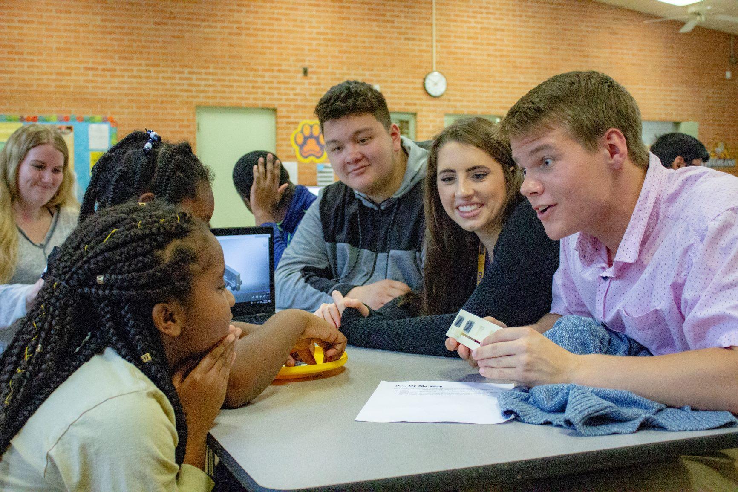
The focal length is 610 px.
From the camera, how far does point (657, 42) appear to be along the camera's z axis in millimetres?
9031

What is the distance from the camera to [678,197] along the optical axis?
123 cm

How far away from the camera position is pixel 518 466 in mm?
917

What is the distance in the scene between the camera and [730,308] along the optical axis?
1069 mm

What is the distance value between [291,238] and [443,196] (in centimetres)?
145

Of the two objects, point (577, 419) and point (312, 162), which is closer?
point (577, 419)

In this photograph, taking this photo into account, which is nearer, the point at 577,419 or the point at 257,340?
the point at 577,419

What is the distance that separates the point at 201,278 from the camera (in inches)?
42.1

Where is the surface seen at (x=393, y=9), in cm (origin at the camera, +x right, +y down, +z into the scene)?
(31, -301, 779)

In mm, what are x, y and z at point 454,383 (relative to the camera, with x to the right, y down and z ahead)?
(190, 309, 1371)

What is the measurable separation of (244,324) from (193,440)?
22.1 inches

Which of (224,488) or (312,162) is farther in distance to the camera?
(312,162)

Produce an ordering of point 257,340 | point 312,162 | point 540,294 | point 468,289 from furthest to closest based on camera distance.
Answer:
point 312,162 → point 468,289 → point 540,294 → point 257,340

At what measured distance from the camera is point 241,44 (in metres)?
7.26

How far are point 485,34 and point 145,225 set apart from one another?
26.0 feet

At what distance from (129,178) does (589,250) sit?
3.88 feet

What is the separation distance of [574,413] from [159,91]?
22.6 feet

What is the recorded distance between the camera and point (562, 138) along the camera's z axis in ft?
4.19

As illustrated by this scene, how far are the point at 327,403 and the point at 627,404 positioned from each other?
57 centimetres

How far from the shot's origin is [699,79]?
928cm

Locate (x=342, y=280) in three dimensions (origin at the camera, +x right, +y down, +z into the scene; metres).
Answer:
(-0.11, 0.14, 2.55)

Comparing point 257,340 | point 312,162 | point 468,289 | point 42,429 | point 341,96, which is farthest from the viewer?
point 312,162

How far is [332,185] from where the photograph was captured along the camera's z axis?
9.25 feet
